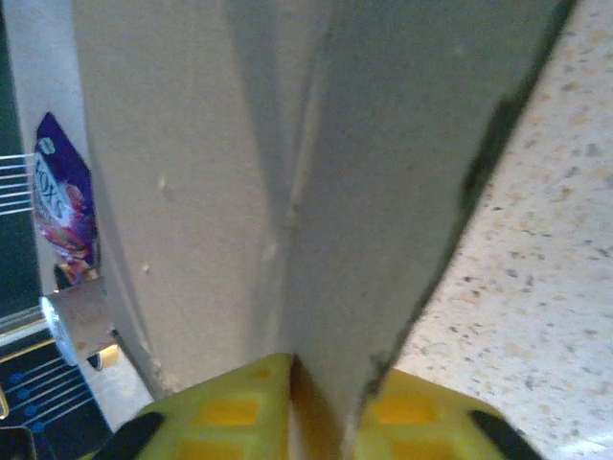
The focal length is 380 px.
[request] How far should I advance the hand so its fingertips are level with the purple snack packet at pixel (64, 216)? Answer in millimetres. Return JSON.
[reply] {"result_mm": 256}
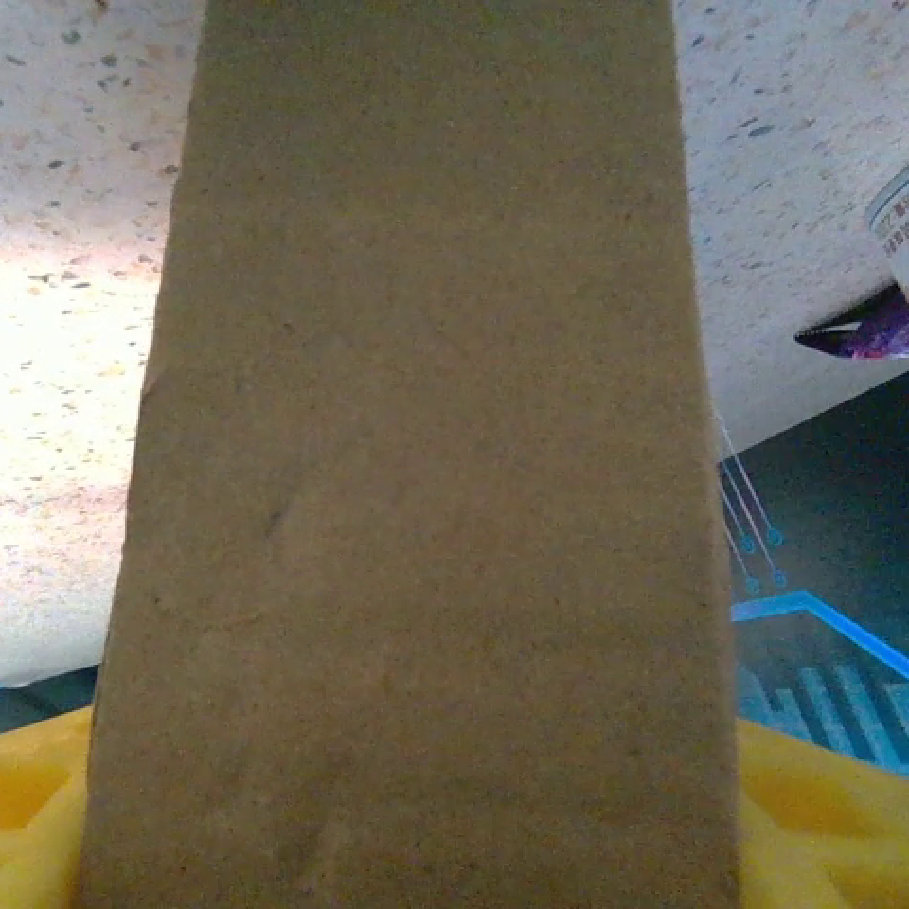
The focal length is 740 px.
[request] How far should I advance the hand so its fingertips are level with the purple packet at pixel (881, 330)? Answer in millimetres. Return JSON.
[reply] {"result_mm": 217}
